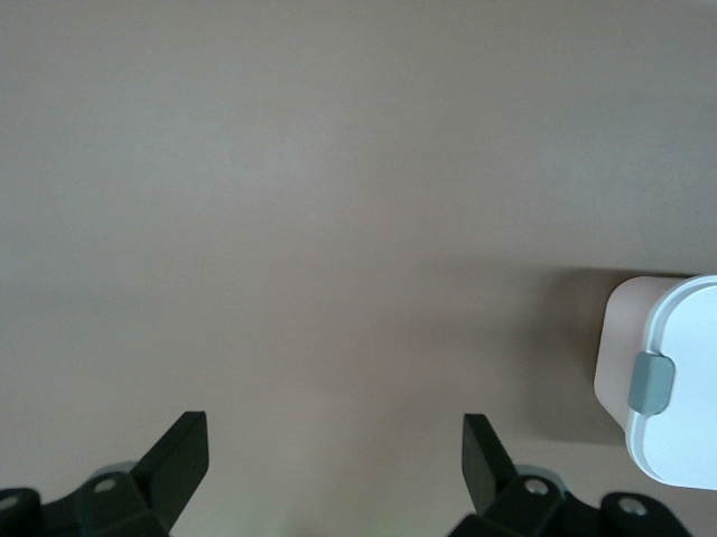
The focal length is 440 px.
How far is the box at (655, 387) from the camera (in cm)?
49.1
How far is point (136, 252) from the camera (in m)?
0.607
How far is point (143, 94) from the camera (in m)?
0.573
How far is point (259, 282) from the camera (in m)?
0.608
